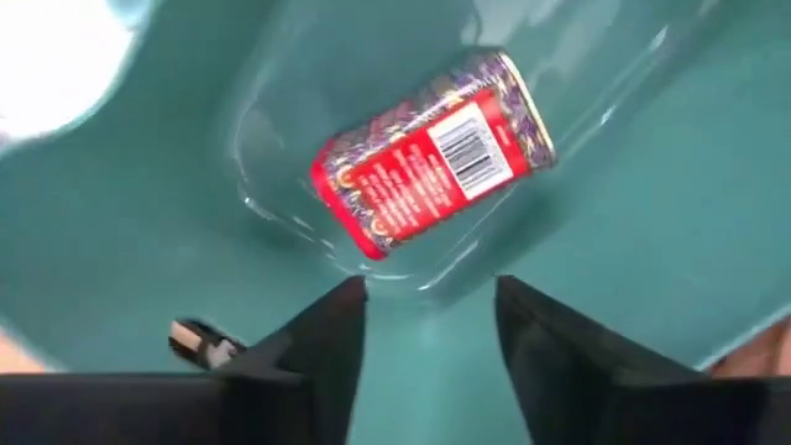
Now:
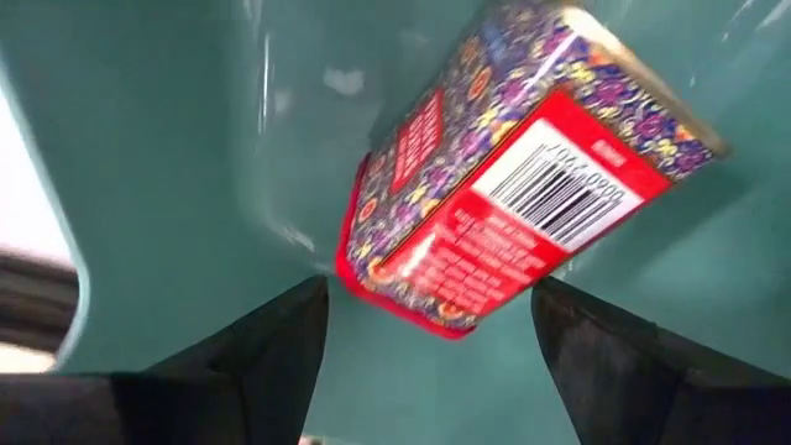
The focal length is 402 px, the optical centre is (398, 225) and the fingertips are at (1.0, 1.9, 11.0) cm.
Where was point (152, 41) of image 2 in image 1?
out of view
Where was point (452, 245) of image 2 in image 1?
[401, 169]
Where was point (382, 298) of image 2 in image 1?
[338, 199]
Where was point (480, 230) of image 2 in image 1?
[421, 163]
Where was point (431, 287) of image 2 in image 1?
[375, 200]
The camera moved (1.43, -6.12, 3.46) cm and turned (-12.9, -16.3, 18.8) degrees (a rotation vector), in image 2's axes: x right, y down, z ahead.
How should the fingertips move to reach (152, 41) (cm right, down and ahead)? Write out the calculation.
In image 1: out of view, so can't triangulate
Estimated depth ≈ 10.0 cm
Right of the camera = (x − centre x) × depth ÷ focal length = (152 − 398) × 10.0 ÷ 402 = -6.1 cm
Down from the camera = (y − centre y) × depth ÷ focal length = (41 − 225) × 10.0 ÷ 402 = -4.6 cm
Offset = (right, down, depth) − fingertips = (-6.1, -4.6, 10.0) − (1.0, 1.9, 11.0) = (-7.1, -6.5, -1.0) cm
Between the fingers? no
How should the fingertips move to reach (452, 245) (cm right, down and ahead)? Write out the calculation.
In image 1: (401, 169)
Lens distortion: small
Corrected for the turn = (401, 169) rotated by (12.9, 16.3, -18.8) degrees = (484, 51)
Disparity in y = 51 − 245 = -194 px
Pixels from centre = 51 − 225 = -174 px
Depth = (focal length × move down − pixels from centre × move ahead) ÷ disparity = (402 × (-6.12) − (-174) × 3.46) ÷ (-194) = (-2460.24 − (-602.04)) ÷ (-194) = -1858.2 ÷ (-194) = 9.6 cm
Right of the camera = (x − centre x) × depth ÷ focal length = (452 − 398) × 9.6 ÷ 402 = 1.3 cm
Down from the camera = (y − centre y) × depth ÷ focal length = (245 − 225) × 9.6 ÷ 402 = 0.5 cm
Offset = (right, down, depth) − fingertips = (1.3, 0.5, 9.6) − (1.0, 1.9, 11.0) = (0.3, -1.4, -1.4) cm
Between the fingers? no
